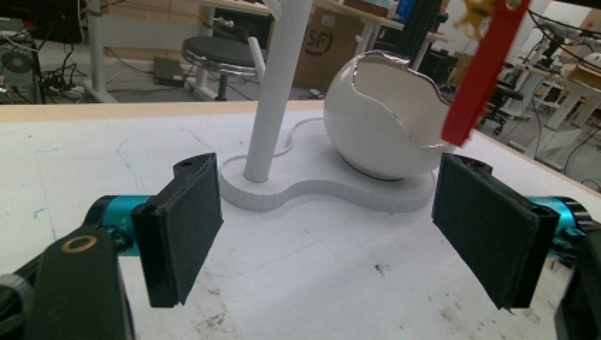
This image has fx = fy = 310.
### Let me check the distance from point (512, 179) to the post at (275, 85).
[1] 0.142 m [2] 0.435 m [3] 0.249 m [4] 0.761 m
2

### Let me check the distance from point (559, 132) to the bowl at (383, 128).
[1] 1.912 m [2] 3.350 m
2

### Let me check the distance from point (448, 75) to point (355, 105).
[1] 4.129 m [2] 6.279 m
1

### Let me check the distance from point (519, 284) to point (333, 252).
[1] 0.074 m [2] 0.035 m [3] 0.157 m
3

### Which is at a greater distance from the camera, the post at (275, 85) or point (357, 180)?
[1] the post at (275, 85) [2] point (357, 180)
2

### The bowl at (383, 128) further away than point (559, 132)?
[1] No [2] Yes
1

